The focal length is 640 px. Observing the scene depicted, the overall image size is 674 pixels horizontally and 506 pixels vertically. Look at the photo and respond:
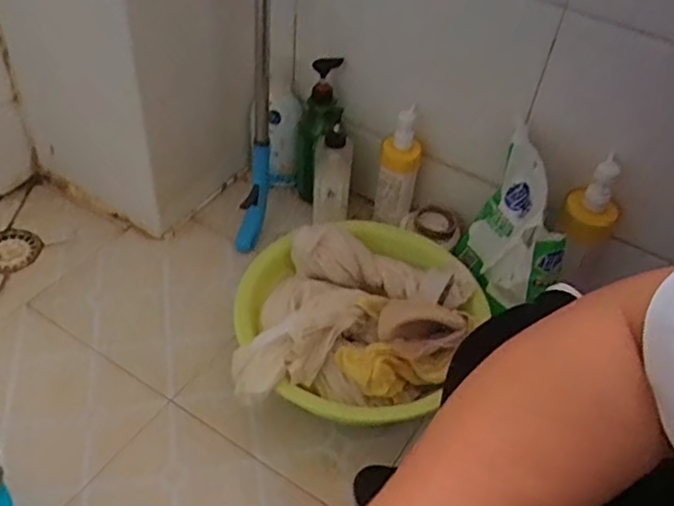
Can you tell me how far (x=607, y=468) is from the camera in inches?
11.38

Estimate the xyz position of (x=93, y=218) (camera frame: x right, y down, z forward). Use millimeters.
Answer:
(-441, -62, 1164)

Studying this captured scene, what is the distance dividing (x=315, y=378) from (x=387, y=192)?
0.419 metres

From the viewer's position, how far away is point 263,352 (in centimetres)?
82.2

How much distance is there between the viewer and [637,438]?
291 millimetres

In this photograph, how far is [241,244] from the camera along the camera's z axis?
114.9 centimetres

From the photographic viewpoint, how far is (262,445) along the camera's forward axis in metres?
0.849

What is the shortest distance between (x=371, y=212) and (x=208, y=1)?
51.1cm

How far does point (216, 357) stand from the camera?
3.123 feet

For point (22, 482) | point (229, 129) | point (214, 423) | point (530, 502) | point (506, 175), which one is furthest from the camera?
point (229, 129)

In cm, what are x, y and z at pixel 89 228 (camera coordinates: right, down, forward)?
(-44.4, -4.4, 115.3)

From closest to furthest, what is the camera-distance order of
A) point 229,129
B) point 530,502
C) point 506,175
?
point 530,502, point 506,175, point 229,129

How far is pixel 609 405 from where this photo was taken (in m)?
0.285

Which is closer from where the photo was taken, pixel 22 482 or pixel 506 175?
pixel 22 482

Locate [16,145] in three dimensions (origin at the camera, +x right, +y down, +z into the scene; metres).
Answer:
(-0.587, -0.197, 1.176)

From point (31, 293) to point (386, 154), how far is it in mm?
628

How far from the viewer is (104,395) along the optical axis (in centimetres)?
90.2

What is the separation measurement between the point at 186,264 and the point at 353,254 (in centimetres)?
30.2

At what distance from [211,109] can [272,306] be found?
0.505 metres

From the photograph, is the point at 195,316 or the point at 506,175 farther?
the point at 506,175

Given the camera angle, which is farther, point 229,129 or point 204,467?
point 229,129

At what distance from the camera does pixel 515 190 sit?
1.042 metres

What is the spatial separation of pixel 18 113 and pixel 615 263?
106.3cm
